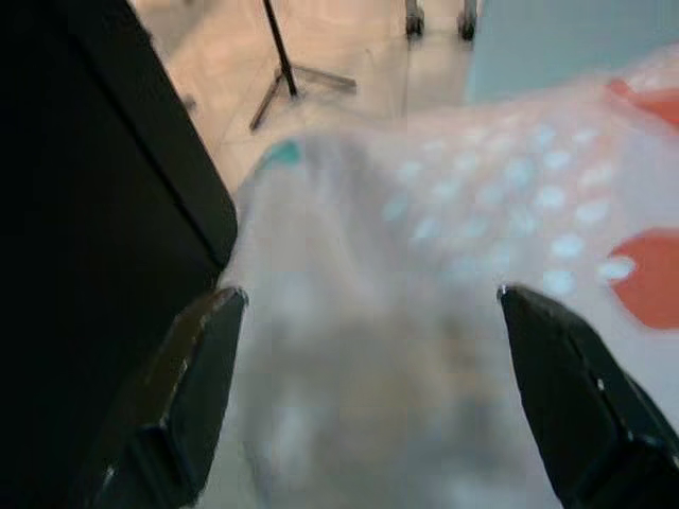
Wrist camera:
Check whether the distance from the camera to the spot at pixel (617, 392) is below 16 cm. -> Yes.
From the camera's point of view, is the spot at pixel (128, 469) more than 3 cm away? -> Yes.
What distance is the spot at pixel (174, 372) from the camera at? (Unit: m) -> 0.075 m.
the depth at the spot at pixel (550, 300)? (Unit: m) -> 0.096 m.
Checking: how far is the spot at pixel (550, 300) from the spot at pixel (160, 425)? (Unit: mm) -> 81 mm.
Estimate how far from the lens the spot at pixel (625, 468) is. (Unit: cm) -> 6.9 cm.
